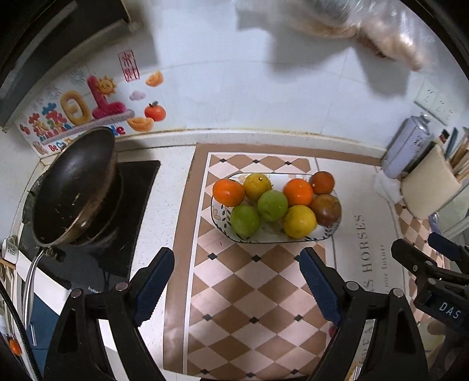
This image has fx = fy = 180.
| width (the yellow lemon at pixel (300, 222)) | 61 mm |
